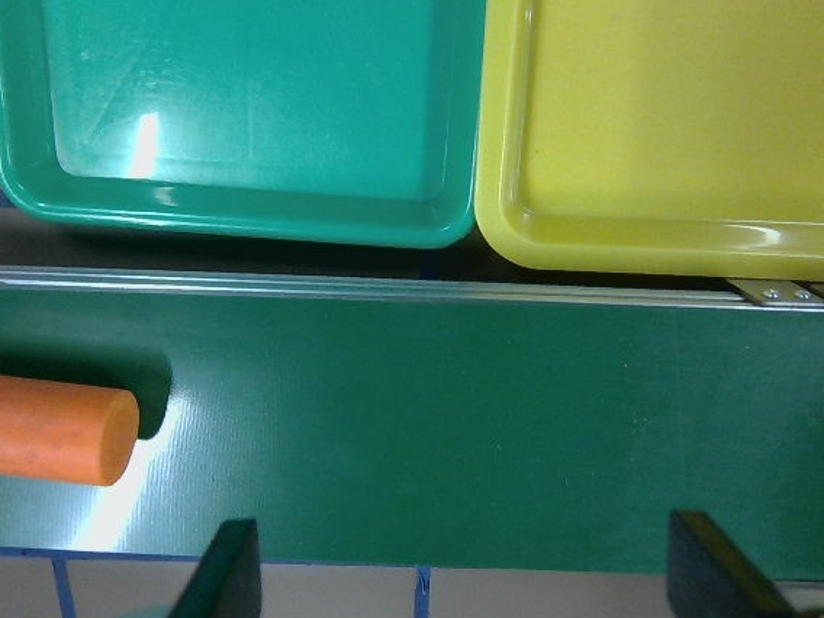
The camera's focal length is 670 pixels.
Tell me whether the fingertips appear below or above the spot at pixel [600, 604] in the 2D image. Above.
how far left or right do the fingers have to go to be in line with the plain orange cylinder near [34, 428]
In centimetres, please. Left 18.0 centimetres.
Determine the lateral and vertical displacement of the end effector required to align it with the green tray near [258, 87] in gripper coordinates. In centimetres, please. Left 9.0 centimetres, up 13.9 centimetres.
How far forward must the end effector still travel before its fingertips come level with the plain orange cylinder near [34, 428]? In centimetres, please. ~14.0 centimetres.
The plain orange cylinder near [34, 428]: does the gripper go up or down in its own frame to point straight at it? Down.
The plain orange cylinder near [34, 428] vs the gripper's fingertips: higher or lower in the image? Higher.
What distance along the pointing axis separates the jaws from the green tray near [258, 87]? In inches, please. ~8.1 inches.
